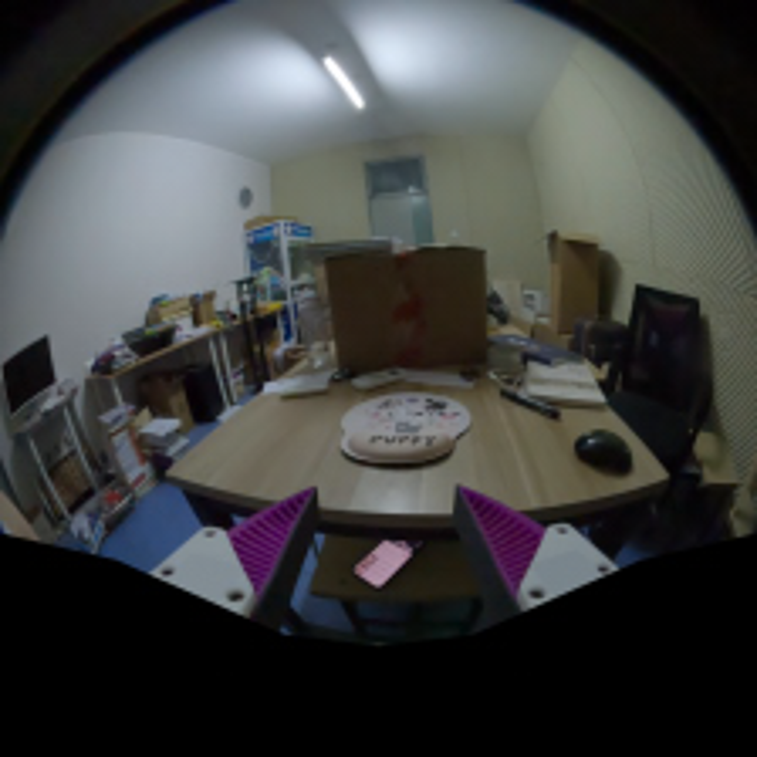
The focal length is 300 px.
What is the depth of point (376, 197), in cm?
365.9
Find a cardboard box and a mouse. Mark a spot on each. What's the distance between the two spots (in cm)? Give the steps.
Cardboard box: at (424, 305), depth ≈ 74.4 cm
Mouse: at (599, 447), depth ≈ 32.1 cm
Gap across the image ≈ 34.5 cm
Depth gap = 74.4 - 32.1 = 42.3 cm
Straight-line distance = sqrt(gap across the image^2 + depth gap^2) = sqrt(34.5^2 + 42.3^2) = 54.6 cm
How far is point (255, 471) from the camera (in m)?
0.409
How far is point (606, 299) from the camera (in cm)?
185.1
